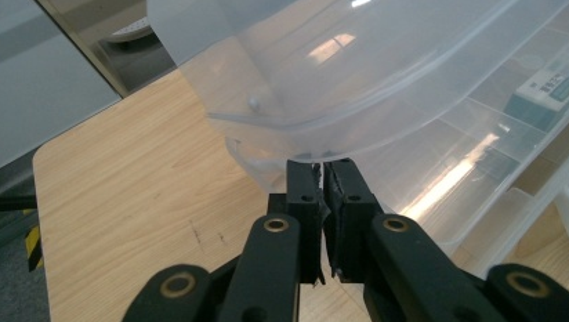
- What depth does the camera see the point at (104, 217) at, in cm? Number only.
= 33.5
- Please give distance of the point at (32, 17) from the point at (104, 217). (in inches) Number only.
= 44.1
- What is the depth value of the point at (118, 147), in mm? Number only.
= 395
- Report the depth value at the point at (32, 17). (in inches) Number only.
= 40.8
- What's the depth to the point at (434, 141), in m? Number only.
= 0.298
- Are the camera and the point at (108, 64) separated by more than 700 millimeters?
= Yes.
